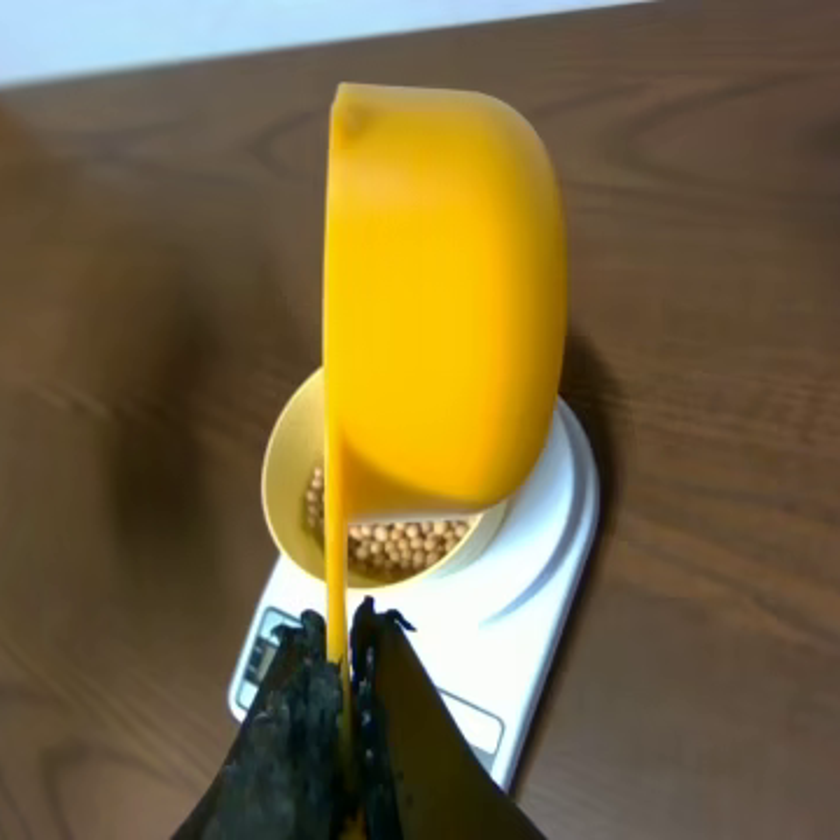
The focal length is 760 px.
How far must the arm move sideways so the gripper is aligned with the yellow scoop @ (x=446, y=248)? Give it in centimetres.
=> To be in line with the yellow scoop @ (x=446, y=248), the fingertips should slide 1.5 cm to the right.
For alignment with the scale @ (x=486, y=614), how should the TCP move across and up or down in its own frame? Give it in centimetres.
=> The sideways and vertical offset from the gripper's axis to the scale @ (x=486, y=614) is 7.2 cm to the right and 14.8 cm down.
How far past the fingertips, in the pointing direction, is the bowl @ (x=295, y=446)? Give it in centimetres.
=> Counting only the direction the gripper points, the bowl @ (x=295, y=446) is ahead of the jaw tips by 26.3 cm.
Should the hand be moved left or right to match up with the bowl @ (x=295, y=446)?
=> The bowl @ (x=295, y=446) is positioned to the gripper's left.
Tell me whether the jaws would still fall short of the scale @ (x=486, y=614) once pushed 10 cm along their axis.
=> yes
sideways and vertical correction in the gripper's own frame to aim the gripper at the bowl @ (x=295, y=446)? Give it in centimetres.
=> To line the gripper up with the bowl @ (x=295, y=446) in its own frame, it should move 1.5 cm to the left and 9.8 cm down.
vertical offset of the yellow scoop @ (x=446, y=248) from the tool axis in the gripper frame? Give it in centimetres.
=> In the tool frame, the vertical correction needed to align with the yellow scoop @ (x=446, y=248) is 5.1 cm up.
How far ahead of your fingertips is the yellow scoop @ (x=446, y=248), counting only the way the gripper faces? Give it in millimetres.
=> Projected onto the approach axis, the distance from the fingertips to the yellow scoop @ (x=446, y=248) comes to 22 mm.
